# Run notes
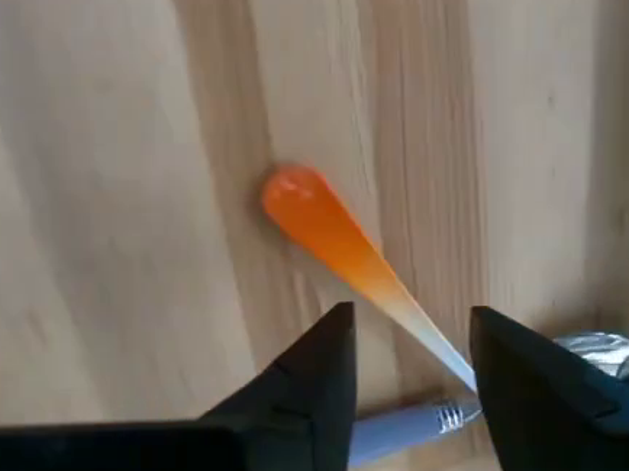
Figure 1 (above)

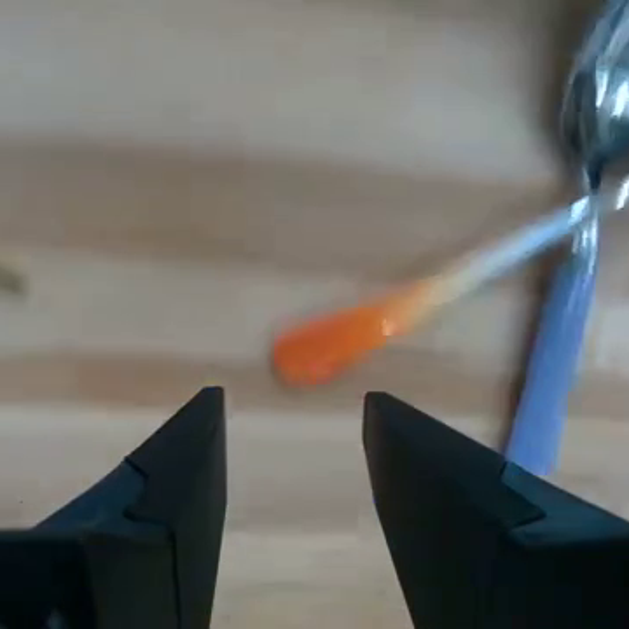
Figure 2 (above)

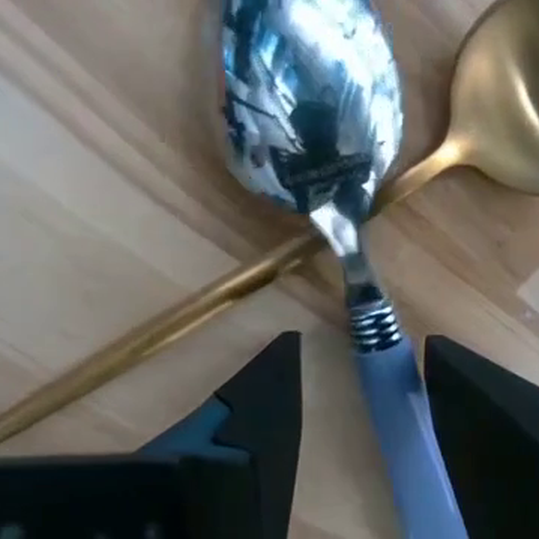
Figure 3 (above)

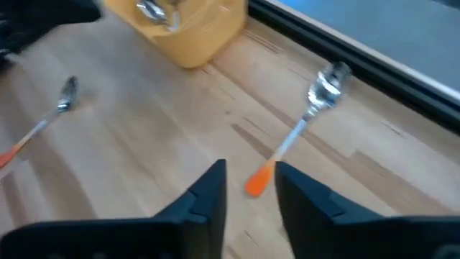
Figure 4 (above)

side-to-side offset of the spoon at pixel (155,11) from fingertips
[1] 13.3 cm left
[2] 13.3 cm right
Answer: [1]
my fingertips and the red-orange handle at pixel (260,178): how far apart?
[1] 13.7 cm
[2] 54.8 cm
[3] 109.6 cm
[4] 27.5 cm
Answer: [1]
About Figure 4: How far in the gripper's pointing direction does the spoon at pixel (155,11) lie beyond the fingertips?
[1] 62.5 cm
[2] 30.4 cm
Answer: [2]
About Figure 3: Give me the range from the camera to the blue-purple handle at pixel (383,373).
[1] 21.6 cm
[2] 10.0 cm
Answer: [2]
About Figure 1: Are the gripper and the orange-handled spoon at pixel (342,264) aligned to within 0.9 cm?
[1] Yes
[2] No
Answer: [2]
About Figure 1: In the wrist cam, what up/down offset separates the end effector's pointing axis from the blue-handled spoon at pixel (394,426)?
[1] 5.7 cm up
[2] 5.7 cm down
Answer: [2]
